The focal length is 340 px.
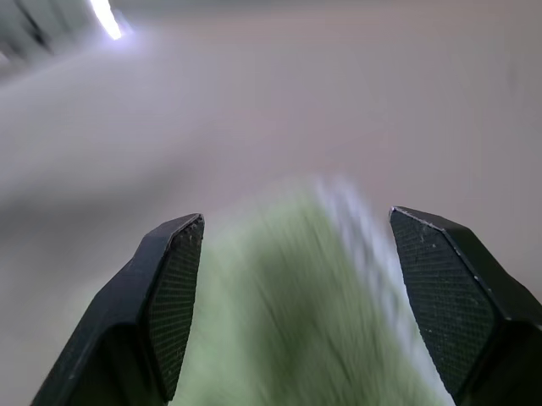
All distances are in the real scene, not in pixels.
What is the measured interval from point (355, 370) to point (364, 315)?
1.9cm

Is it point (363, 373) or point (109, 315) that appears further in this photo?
point (363, 373)

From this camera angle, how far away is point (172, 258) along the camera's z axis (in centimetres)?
7.3

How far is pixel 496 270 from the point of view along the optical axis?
6.6cm

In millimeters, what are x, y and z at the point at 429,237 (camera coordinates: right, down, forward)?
(39, 8, 79)

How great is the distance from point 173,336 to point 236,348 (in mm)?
50

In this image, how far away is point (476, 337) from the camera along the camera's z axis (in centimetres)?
6.3

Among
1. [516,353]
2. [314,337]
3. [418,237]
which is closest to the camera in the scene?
[516,353]

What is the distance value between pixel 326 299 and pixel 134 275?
78mm

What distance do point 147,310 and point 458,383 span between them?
0.064 m

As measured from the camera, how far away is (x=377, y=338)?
0.363 feet

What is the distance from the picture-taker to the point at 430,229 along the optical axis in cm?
7.9

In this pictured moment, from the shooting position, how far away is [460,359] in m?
0.067

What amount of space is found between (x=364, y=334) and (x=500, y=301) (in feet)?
0.196

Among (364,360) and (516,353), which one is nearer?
(516,353)

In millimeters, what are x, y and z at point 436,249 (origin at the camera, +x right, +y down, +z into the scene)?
(39, 11, 76)

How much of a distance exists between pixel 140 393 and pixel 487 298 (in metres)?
0.067

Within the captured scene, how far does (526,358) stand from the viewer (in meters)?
0.057

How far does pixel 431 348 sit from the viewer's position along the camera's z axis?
7.8cm

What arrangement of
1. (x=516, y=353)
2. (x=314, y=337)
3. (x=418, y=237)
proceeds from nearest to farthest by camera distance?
(x=516, y=353)
(x=418, y=237)
(x=314, y=337)

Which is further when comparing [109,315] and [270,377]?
[270,377]

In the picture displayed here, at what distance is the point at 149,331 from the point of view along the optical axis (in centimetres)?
6.0

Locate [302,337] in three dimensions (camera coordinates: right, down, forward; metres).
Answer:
(0.012, 0.047, 0.115)
